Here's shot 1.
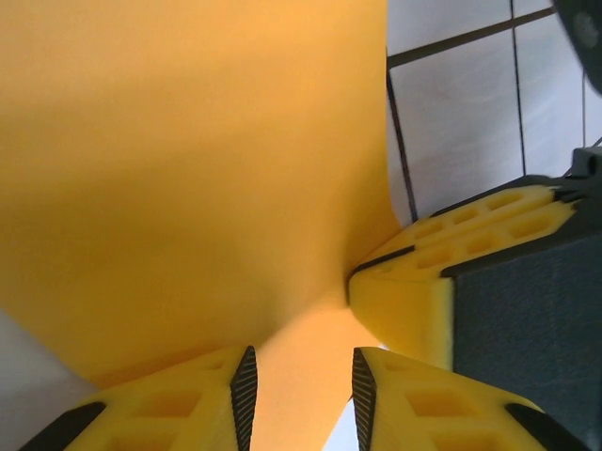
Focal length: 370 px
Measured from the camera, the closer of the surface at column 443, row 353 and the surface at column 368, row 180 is the surface at column 443, row 353.
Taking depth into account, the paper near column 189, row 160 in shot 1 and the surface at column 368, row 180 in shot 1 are 6.2 centimeters apart.
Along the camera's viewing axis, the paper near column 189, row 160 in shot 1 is 8.6 centimeters out.
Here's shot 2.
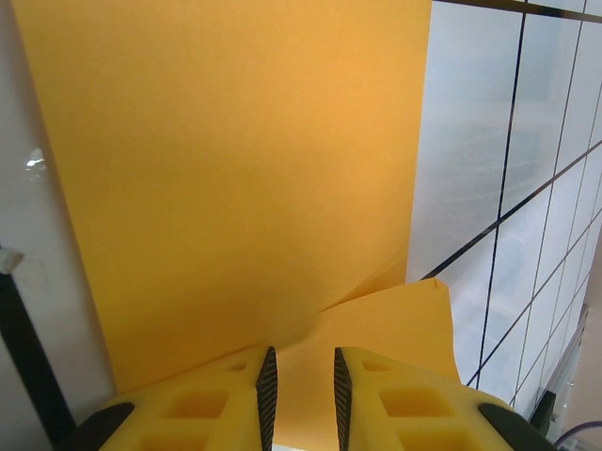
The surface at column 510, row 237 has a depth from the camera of 21.7 centimeters.
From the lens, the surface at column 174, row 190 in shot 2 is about 6.8 centimeters away.
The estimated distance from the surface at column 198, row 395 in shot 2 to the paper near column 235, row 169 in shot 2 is 4.4 centimeters.
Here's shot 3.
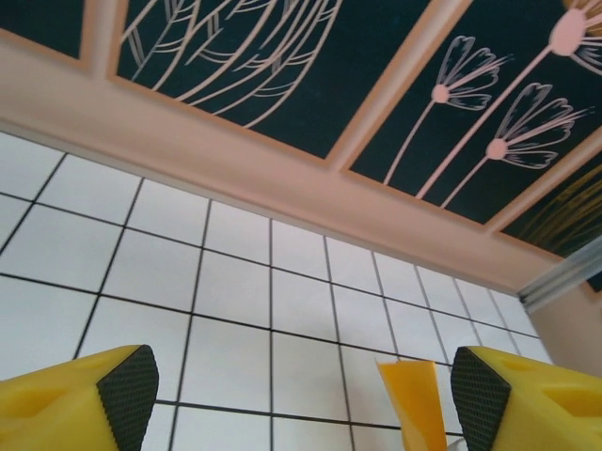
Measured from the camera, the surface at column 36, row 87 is 46.7 centimeters away.
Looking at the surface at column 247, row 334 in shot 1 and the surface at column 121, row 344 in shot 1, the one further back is the surface at column 247, row 334 in shot 1.
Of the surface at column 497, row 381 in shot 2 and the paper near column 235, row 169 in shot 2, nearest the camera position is the paper near column 235, row 169 in shot 2.
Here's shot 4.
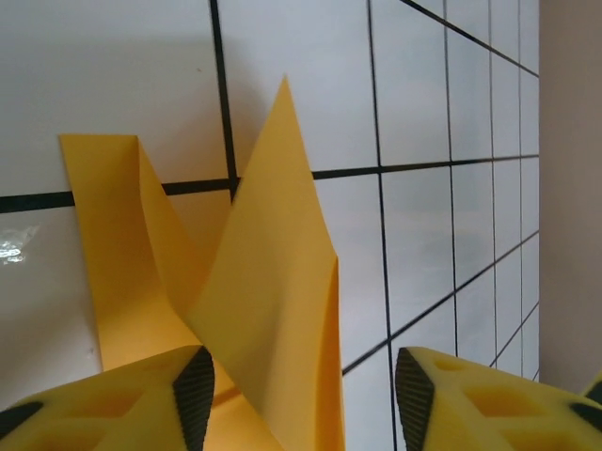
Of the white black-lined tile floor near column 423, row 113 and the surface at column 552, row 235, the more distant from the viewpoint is the surface at column 552, row 235.
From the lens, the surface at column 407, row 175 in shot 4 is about 23.0 centimeters away.
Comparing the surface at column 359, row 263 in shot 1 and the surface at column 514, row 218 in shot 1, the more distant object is the surface at column 359, row 263 in shot 1.
